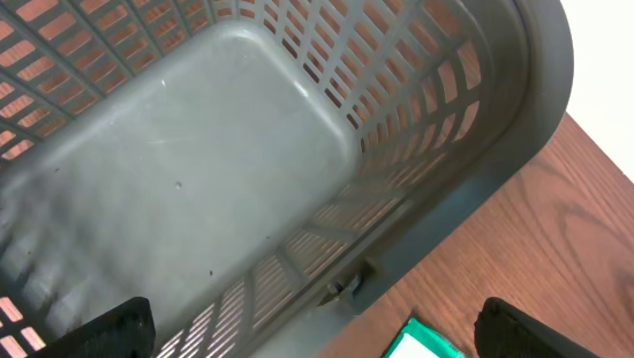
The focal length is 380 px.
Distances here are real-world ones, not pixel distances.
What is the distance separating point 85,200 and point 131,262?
0.268 ft

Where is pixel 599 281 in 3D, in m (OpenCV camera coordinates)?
(0.348, 0.126, 0.456)

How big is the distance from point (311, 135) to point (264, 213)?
0.339ft

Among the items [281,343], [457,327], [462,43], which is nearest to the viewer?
[281,343]

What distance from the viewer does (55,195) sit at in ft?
1.26

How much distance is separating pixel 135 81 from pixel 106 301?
232mm

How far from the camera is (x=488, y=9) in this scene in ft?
0.75

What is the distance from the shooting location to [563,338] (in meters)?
0.07

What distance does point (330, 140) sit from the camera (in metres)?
0.43

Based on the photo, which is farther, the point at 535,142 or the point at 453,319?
the point at 453,319

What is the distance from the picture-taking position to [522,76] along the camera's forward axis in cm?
19.9

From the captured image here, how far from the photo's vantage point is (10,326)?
12.93 inches

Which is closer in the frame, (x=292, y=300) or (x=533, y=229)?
(x=292, y=300)

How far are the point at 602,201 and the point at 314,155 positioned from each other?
37.4cm

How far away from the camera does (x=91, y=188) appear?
38.9 cm

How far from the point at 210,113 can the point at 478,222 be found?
34.0 centimetres

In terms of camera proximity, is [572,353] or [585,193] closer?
[572,353]

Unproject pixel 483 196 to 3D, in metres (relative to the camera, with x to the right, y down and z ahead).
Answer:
(0.075, 0.008, 0.169)

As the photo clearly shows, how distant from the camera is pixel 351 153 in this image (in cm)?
43.5

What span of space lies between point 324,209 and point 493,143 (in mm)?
235

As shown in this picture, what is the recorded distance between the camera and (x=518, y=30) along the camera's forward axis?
0.21 m

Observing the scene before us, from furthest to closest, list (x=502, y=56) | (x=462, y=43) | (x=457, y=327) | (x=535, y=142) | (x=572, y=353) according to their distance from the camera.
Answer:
1. (x=457, y=327)
2. (x=462, y=43)
3. (x=502, y=56)
4. (x=535, y=142)
5. (x=572, y=353)

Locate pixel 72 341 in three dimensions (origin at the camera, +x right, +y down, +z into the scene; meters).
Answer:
(-0.045, 0.030, 0.068)
